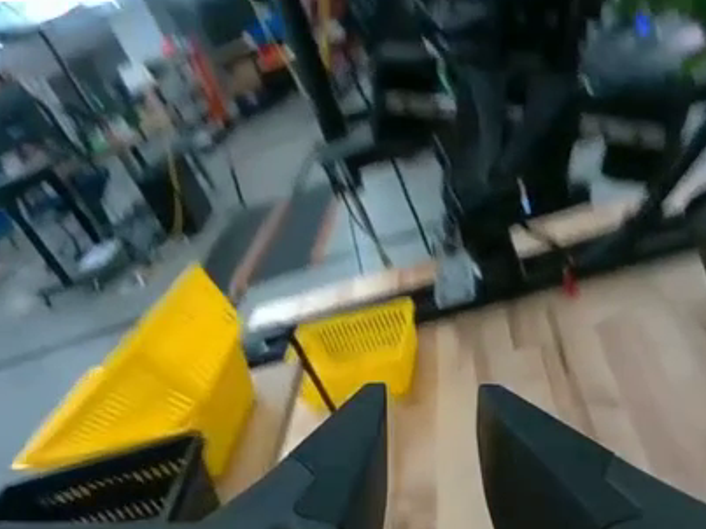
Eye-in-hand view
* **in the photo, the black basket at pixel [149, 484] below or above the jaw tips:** below
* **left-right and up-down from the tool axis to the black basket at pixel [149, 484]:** 16 cm left, 18 cm down
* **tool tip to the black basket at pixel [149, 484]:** 32 cm
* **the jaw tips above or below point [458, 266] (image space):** below
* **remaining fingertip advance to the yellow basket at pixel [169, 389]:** 27 cm
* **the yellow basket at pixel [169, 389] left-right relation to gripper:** left
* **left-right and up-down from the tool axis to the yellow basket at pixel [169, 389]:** 17 cm left, 14 cm down
